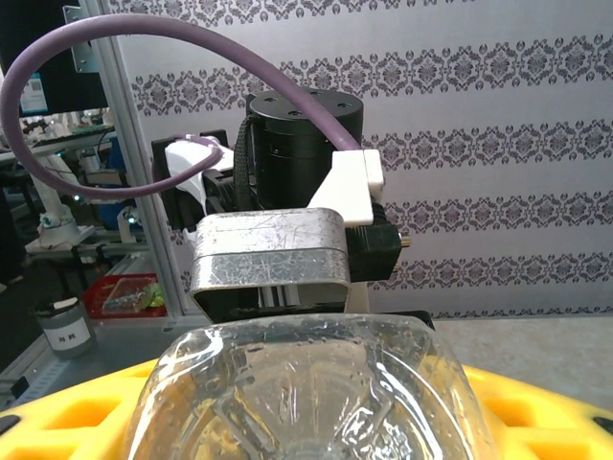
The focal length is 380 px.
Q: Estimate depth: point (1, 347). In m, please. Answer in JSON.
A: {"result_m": 1.82}
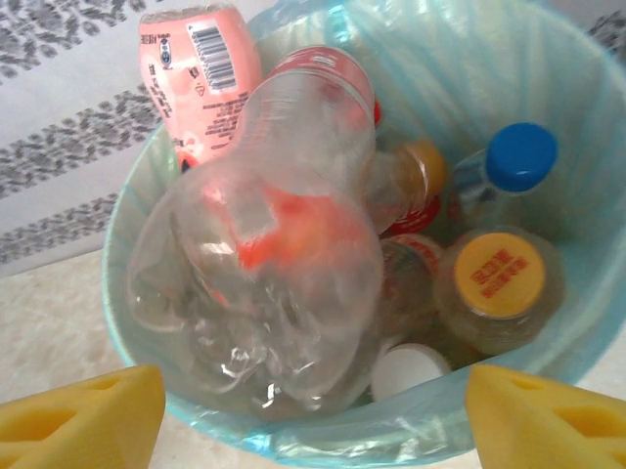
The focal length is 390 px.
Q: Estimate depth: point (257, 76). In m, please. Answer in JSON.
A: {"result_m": 0.24}
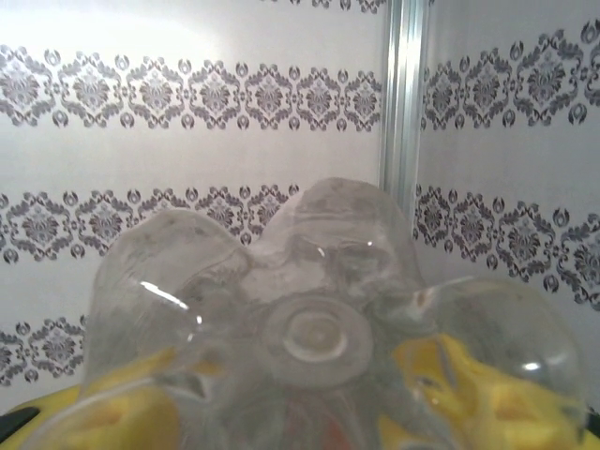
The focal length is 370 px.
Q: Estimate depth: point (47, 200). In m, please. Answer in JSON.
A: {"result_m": 0.37}
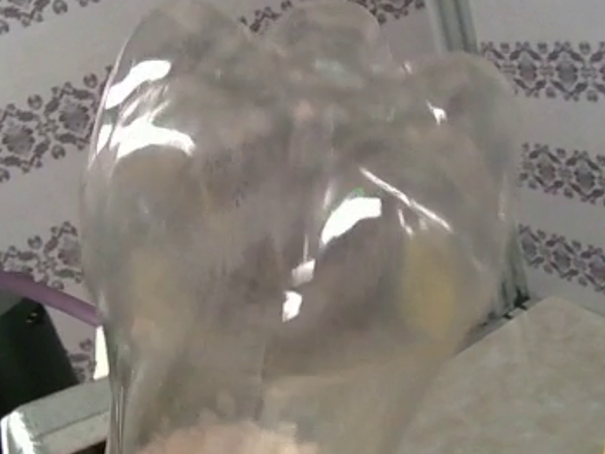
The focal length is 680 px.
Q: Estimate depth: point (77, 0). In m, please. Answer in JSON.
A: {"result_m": 0.67}
